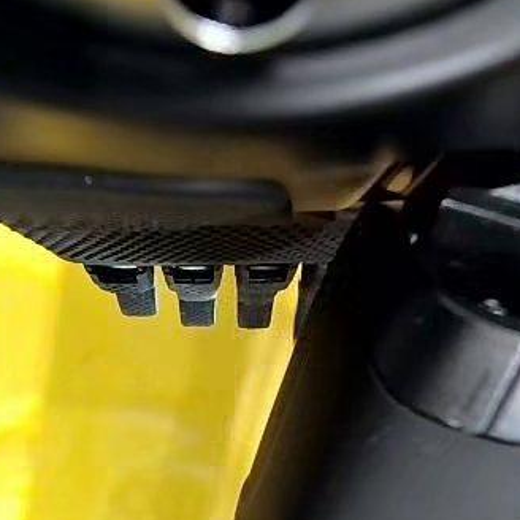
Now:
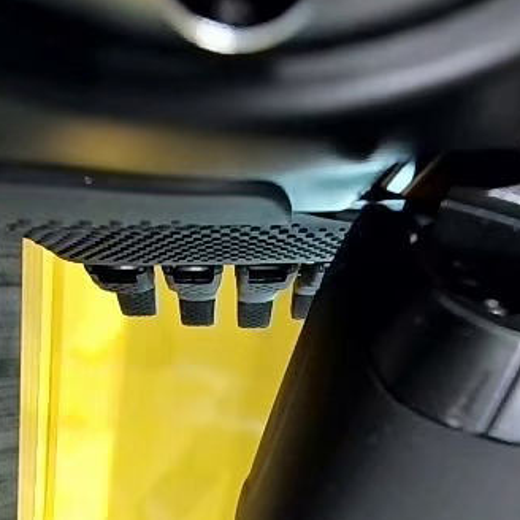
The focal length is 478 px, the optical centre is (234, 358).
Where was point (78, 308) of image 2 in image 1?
out of view
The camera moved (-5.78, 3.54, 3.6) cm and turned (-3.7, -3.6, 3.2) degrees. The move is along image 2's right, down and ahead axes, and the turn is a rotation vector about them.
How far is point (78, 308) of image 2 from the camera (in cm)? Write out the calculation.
In image 1: out of view, so can't triangulate
Depth by eye ≈ 44.5 cm
